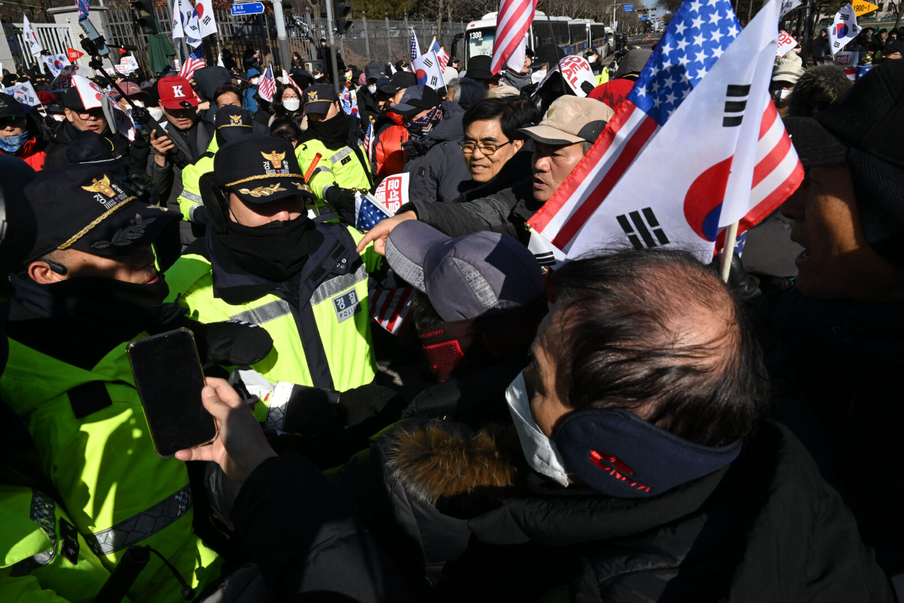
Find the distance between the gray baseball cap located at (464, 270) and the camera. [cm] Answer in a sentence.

The gray baseball cap located at (464, 270) lies at roughly 87.5 cm from the camera.

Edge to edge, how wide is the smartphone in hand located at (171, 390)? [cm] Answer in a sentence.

To grasp the smartphone in hand located at (171, 390), the gripper must open about 8.1 cm.

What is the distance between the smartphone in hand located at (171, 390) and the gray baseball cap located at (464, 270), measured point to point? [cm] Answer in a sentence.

The distance separating the smartphone in hand located at (171, 390) and the gray baseball cap located at (464, 270) is roughly 40.4 cm.

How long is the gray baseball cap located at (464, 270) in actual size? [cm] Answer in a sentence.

In the real world, the longest dimension of the gray baseball cap located at (464, 270) is about 22.6 cm.

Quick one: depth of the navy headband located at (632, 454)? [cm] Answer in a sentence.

Looking through the camera, the navy headband located at (632, 454) is about 57.6 cm away.

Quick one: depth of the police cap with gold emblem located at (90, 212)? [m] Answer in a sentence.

Looking through the camera, the police cap with gold emblem located at (90, 212) is about 0.937 m away.

